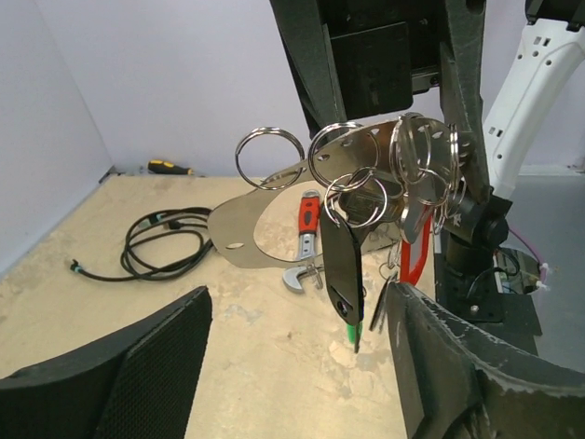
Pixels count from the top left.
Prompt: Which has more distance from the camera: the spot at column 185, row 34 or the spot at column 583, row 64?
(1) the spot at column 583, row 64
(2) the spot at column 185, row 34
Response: (2) the spot at column 185, row 34

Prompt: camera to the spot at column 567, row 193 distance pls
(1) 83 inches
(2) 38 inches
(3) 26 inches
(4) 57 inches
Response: (3) 26 inches

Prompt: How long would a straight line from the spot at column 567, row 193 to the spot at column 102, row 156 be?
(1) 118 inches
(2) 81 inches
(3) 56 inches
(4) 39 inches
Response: (4) 39 inches

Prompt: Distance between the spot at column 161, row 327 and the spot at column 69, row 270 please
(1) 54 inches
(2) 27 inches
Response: (2) 27 inches

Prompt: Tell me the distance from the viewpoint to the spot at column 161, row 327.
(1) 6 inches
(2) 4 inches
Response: (2) 4 inches

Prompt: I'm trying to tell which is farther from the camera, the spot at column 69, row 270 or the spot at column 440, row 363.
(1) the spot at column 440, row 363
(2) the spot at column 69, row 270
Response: (2) the spot at column 69, row 270

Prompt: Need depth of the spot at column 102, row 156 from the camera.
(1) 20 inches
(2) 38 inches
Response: (2) 38 inches

